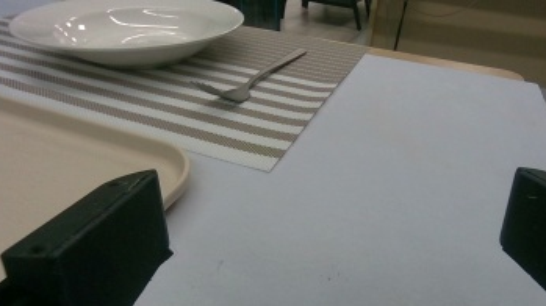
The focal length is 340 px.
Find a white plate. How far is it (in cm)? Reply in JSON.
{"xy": [119, 33], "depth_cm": 38.6}
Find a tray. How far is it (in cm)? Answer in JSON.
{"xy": [50, 155], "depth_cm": 20.9}
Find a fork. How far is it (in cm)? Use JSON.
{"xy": [237, 94], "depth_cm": 29.5}
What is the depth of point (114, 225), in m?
0.07
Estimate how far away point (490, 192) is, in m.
0.21
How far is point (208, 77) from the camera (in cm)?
32.3
